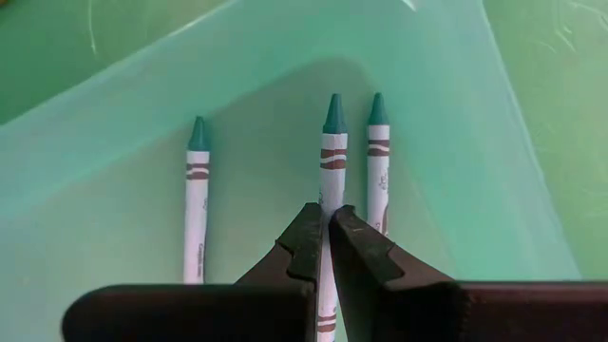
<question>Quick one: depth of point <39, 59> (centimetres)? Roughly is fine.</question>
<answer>12</answer>
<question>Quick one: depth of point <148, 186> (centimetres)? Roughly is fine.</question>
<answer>13</answer>
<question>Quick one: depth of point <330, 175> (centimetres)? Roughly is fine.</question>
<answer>10</answer>
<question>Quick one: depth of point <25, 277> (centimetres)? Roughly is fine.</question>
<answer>14</answer>
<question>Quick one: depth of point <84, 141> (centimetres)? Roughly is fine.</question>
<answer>13</answer>
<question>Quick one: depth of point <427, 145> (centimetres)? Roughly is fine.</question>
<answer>13</answer>
